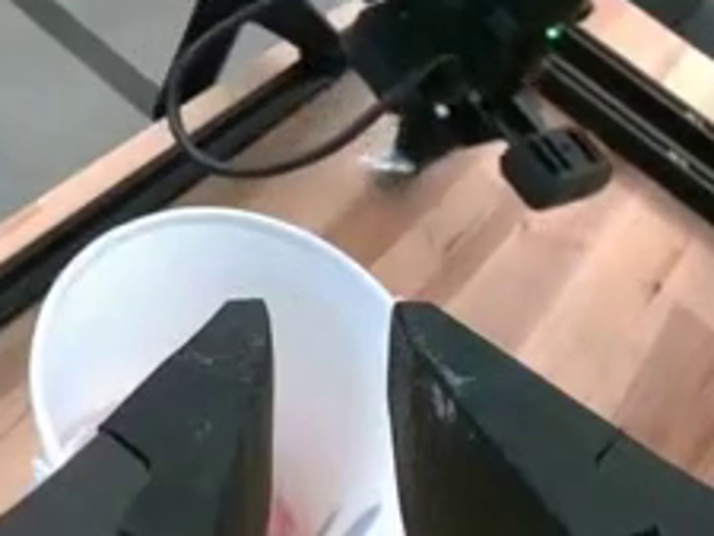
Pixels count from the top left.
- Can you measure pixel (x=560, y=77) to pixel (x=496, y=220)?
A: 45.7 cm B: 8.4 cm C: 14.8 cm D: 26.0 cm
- C: 14.8 cm
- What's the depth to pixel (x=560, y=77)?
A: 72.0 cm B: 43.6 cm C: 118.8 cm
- A: 72.0 cm
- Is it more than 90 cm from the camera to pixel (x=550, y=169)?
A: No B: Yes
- A: No
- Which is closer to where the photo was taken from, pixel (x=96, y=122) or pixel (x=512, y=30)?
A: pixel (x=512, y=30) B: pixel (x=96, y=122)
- A: pixel (x=512, y=30)
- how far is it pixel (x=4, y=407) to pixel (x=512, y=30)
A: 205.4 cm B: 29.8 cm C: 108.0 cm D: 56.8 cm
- B: 29.8 cm
